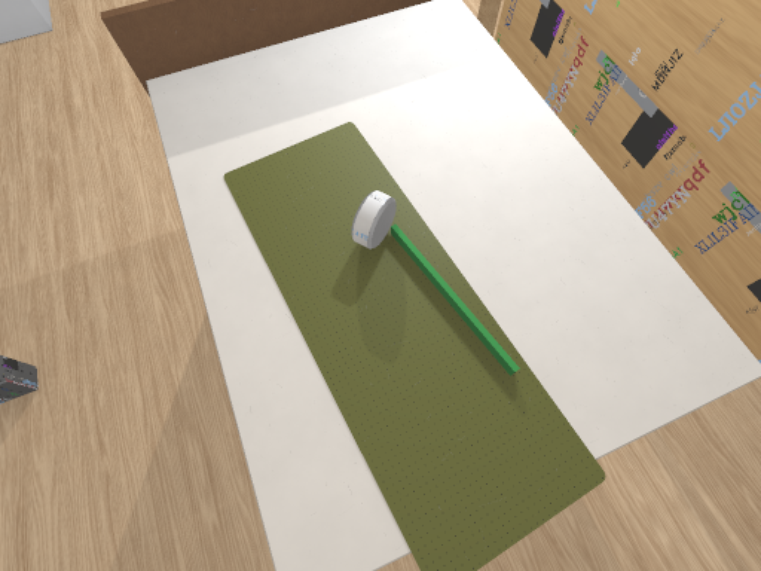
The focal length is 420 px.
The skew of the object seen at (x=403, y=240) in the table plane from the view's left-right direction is 55 degrees.
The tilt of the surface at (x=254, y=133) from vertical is 90 degrees.
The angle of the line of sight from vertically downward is 25 degrees.
